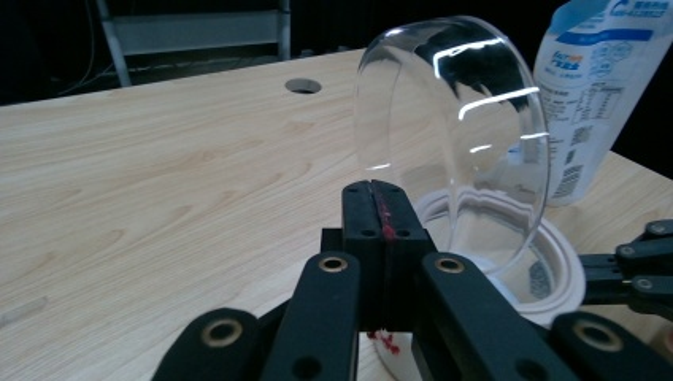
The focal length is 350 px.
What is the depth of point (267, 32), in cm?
162.1
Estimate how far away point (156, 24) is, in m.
1.374
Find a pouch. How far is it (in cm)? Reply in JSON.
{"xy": [592, 88], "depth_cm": 25.9}
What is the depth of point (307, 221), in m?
0.279
